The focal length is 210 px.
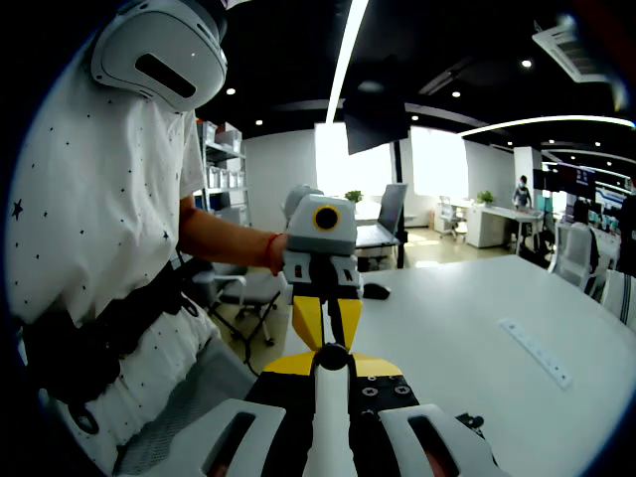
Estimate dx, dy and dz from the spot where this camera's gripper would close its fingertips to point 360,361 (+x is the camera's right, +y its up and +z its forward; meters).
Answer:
(0.012, 0.008, -0.031)

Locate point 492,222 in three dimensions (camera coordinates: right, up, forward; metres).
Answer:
(3.022, 0.568, 2.981)

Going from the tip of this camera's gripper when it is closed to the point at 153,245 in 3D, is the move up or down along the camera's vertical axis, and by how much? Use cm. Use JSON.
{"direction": "up", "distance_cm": 6.9}

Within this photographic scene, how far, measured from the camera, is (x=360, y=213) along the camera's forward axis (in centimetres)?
269.8

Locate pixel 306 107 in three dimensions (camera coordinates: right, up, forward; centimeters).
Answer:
(-39.7, 271.7, 325.2)

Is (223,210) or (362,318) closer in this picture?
(362,318)

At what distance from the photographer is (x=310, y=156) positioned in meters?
4.10

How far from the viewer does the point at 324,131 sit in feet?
12.94

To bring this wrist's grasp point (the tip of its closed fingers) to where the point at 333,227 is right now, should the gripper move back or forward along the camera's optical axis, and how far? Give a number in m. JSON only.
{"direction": "forward", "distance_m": 0.103}

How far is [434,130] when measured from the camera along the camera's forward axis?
3.99 m

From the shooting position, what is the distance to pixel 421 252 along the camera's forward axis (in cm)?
319.5

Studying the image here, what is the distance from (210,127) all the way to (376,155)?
339.5 cm

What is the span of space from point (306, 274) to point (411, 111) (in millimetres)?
4734

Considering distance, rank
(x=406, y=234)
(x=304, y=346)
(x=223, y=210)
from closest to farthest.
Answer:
(x=304, y=346)
(x=406, y=234)
(x=223, y=210)

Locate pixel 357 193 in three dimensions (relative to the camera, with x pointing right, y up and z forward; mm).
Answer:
(462, 937, 3193)

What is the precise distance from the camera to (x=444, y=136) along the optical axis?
158.09 inches

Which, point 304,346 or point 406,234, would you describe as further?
point 406,234

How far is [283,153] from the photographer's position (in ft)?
13.35

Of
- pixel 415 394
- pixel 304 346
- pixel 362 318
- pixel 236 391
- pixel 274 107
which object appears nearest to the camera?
pixel 236 391

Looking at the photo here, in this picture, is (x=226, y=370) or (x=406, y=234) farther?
(x=406, y=234)

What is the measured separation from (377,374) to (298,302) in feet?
0.36

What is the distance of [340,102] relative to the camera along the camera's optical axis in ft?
10.30

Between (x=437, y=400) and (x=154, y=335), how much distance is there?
426 mm

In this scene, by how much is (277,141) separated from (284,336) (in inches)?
156.70

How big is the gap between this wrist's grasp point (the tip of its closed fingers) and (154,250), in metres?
0.20

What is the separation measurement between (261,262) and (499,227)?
4.32m

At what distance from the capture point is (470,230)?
330.9cm
